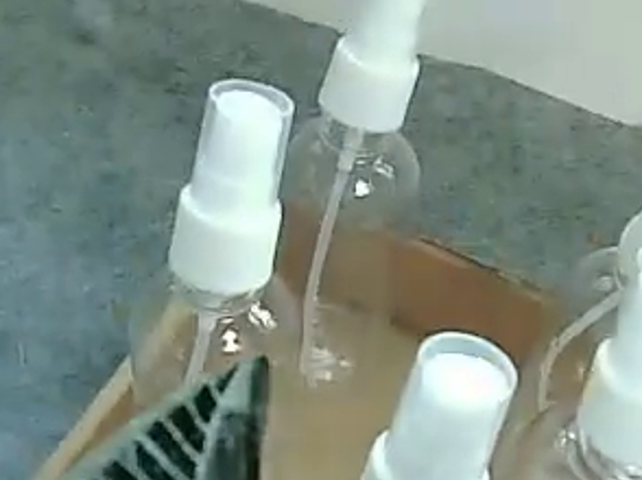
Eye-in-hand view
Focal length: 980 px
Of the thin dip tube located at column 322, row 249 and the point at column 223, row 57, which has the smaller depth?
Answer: The thin dip tube located at column 322, row 249.
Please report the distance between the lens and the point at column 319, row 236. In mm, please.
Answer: Around 282 mm.
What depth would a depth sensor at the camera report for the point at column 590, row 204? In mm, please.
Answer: Around 390 mm.
